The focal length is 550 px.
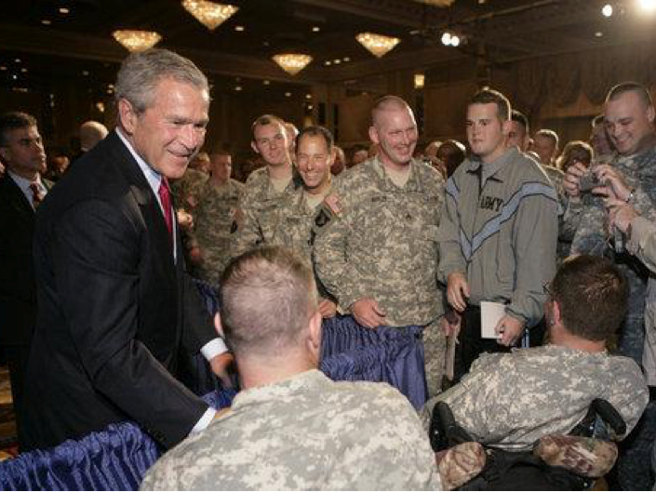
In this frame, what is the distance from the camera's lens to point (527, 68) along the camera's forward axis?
464 inches

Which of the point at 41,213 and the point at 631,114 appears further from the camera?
the point at 631,114

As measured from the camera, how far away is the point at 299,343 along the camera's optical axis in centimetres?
104

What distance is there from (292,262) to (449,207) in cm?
185

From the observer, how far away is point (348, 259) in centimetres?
297

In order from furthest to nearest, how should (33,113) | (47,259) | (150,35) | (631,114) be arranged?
1. (33,113)
2. (150,35)
3. (631,114)
4. (47,259)

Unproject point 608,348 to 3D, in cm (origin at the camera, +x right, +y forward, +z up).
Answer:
(144, 281, -53)

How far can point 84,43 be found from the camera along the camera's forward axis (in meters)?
10.8

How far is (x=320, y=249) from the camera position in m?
2.93

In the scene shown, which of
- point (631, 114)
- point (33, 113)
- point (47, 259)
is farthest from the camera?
point (33, 113)

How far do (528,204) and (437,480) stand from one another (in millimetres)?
1682

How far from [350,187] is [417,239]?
0.45 meters

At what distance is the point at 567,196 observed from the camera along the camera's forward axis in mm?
2883

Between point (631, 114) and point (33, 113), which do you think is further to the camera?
point (33, 113)

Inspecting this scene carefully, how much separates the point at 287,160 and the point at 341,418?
319 centimetres

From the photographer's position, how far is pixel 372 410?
96cm

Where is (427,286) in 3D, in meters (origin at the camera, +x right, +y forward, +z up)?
(0.53, 2.93, -0.22)

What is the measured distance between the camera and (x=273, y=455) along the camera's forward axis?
920 mm

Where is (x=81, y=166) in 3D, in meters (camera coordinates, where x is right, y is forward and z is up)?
(-0.67, 1.49, 0.22)

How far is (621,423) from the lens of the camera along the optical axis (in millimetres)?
1415

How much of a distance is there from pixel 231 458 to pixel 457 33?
31.7ft

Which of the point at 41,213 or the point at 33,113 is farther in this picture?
the point at 33,113

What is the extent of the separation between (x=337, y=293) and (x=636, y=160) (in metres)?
1.56
